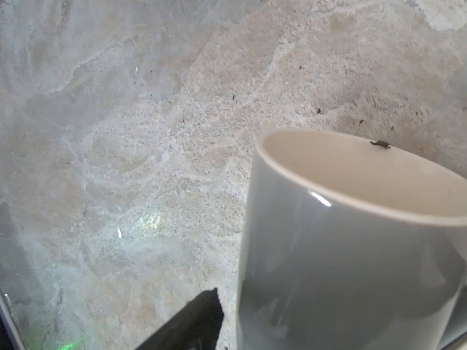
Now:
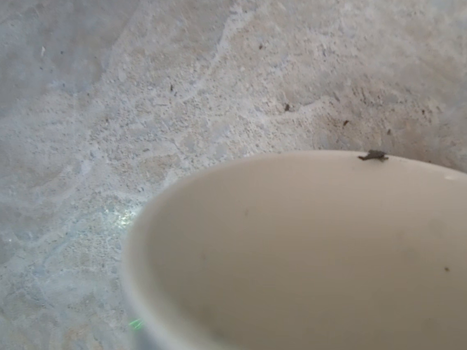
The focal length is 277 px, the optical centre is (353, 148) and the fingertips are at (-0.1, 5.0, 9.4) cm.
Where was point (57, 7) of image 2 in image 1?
[149, 38]
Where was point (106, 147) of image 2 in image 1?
[182, 141]
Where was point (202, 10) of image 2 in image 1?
[258, 41]
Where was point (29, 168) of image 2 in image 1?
[121, 158]
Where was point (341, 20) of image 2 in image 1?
[358, 49]
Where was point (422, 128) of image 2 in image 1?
[416, 125]
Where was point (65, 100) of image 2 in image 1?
[151, 106]
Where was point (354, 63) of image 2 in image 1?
[368, 79]
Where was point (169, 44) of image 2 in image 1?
[233, 65]
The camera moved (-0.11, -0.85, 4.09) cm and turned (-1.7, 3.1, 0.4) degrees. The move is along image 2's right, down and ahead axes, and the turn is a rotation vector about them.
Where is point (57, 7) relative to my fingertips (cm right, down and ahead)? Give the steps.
Match in image 1: (149, 38)
Lens distortion: small
With the camera's turn undone = (149, 38) rotated by (1.7, -3.1, -0.4) degrees = (121, 25)
Disparity in x = 121 - 57 = 64 px
Pixels from centre = 121 - 353 = -232 px
Depth = (focal length * move right - pixels from centre * move ahead) / disparity = (277 * (-0.11) - (-232) * 4.09) / 64 = (-30.47 - (-948.88)) / 64 = 918.41 / 64 = 14.4 cm
Right of the camera: about -15.4 cm
Down from the camera: about -7.0 cm
Offset = (right, down, depth) - fingertips = (-15.4, -7.0, 14.4) - (-0.1, 5.0, 9.4) = (-15.3, -12.0, 5.0) cm
Would closing now pinch that exact spot? no
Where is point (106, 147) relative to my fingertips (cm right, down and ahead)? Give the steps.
Match in image 1: (182, 141)
Lens distortion: small
With the camera's turn undone = (182, 141) rotated by (1.7, -3.1, -0.4) degrees = (160, 134)
Disparity in x = 160 - 106 = 54 px
Pixels from centre = 160 - 353 = -193 px
Depth = (focal length * move right - pixels from centre * move ahead) / disparity = (277 * (-0.11) - (-193) * 4.09) / 54 = (-30.47 - (-789.37)) / 54 = 758.9 / 54 = 14.1 cm
Right of the camera: about -12.6 cm
Down from the camera: about -0.2 cm
Offset = (right, down, depth) - fingertips = (-12.6, -0.2, 14.1) - (-0.1, 5.0, 9.4) = (-12.5, -5.2, 4.7) cm
Would closing now pinch that exact spot? no
